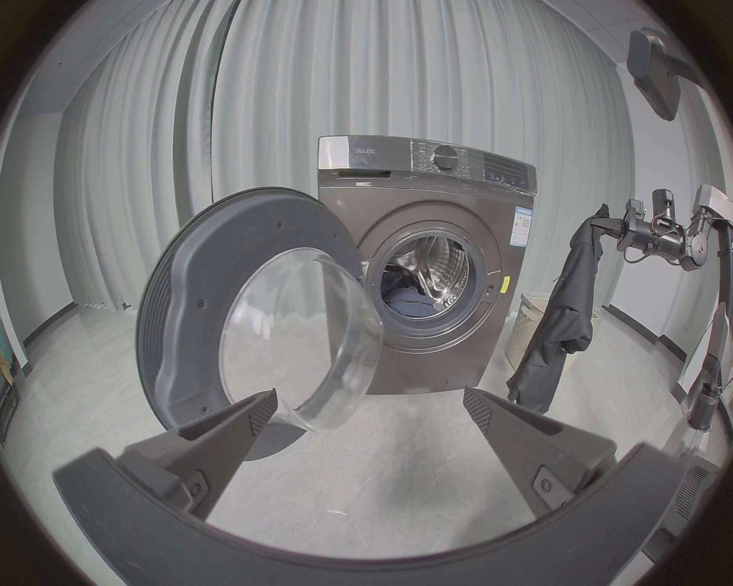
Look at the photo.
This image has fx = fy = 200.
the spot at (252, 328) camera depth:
20.4 centimeters
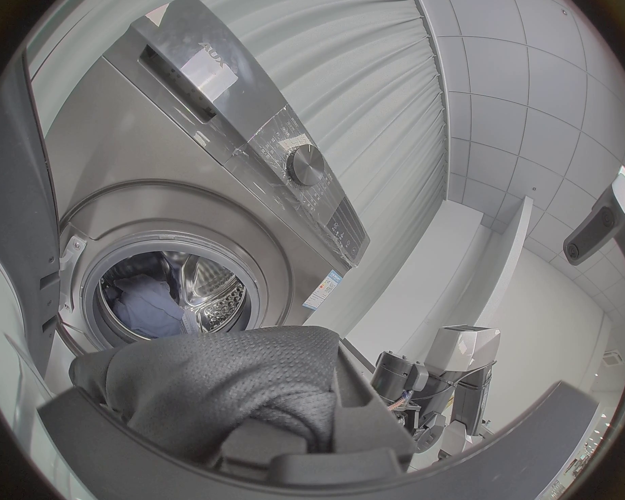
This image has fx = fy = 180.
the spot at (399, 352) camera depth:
197.8 centimeters
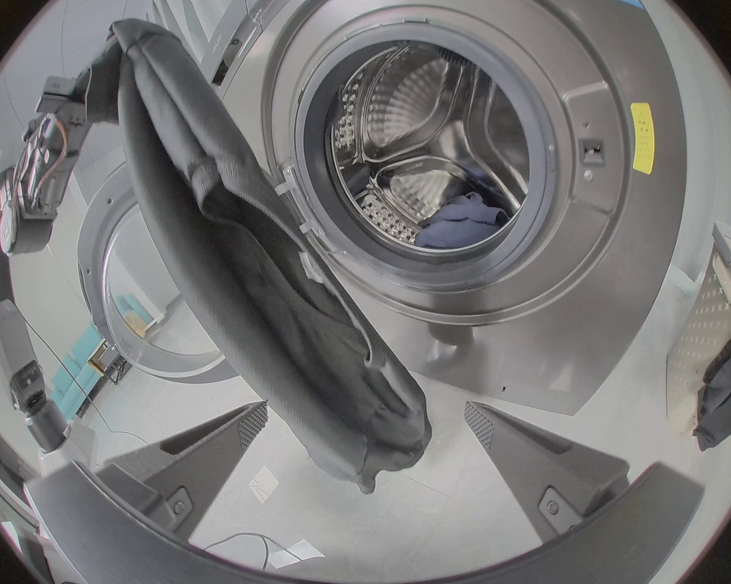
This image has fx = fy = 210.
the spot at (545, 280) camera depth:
18.9 centimeters
